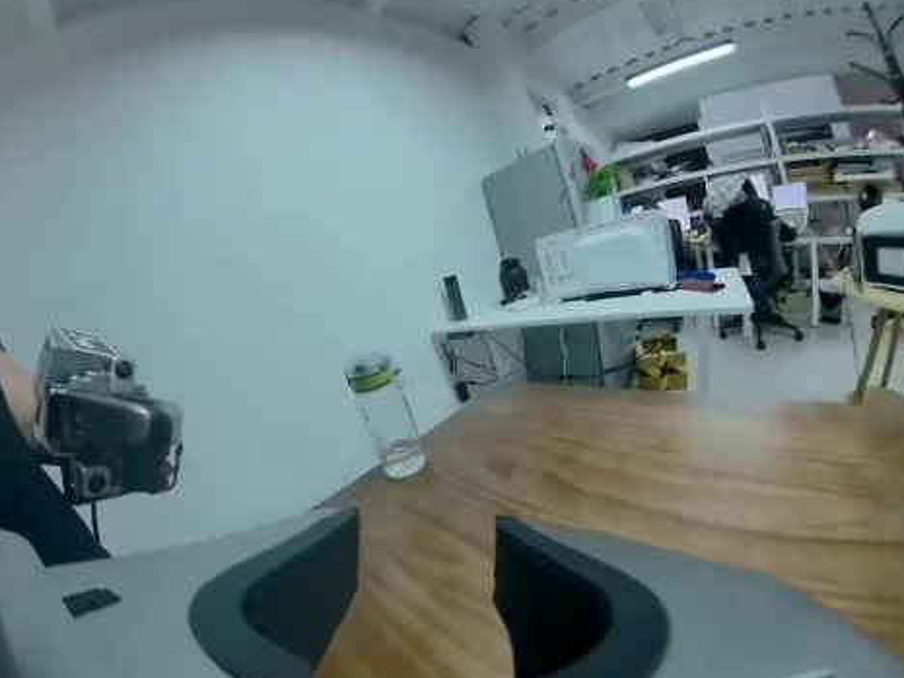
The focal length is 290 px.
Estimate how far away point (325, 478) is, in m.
1.10
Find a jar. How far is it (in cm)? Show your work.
Location: (382, 410)
Endpoints: (364, 425), (409, 407)
Size in pixels = √((409 − 364)² + (425 − 407)²) = 48 px
Real size ≈ 6.4 cm
Distance = focal length × real size / size in pixels = 290 × 6.4 / 48 = 38.7 cm
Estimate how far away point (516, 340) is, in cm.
168.9
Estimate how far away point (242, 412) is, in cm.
91.6
